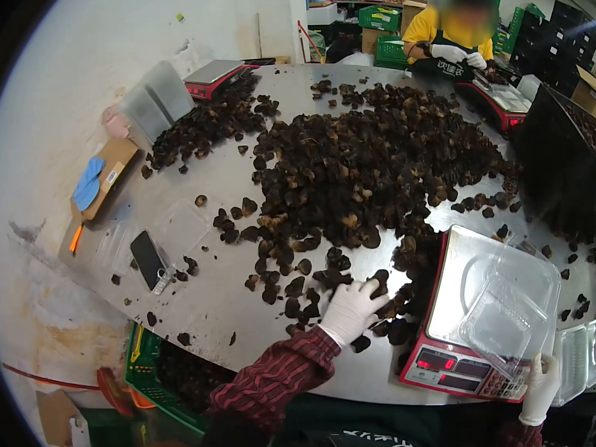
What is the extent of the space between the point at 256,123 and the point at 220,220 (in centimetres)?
38.9

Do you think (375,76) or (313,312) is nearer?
(313,312)

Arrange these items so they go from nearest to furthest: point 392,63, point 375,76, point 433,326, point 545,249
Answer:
point 433,326 < point 545,249 < point 375,76 < point 392,63

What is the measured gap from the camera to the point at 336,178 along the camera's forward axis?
0.548 meters

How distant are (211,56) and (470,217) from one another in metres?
2.283

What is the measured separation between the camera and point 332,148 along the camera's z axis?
23.79 inches

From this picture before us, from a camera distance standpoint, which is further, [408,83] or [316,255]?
[408,83]

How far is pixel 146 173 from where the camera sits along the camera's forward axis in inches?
32.14

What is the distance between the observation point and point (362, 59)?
6.891 feet

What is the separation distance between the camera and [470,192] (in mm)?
541

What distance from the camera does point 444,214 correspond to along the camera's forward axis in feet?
1.724

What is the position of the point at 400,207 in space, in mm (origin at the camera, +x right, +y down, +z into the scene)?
(240, -40, 531)

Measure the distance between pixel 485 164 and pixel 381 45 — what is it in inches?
82.72

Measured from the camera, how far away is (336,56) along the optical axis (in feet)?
8.148

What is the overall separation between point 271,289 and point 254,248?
113 millimetres

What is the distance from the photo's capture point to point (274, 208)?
22.04 inches

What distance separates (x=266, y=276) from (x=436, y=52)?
1.075 metres

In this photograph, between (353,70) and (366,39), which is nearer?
(353,70)

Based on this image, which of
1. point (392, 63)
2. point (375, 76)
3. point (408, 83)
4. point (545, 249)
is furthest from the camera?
point (392, 63)

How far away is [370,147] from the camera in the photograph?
0.594 metres

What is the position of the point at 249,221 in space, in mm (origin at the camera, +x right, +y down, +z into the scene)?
(-121, -6, 596)

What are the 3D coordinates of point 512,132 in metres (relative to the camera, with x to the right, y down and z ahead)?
(0.832, -0.393, 0.627)

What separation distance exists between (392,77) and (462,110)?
363 mm
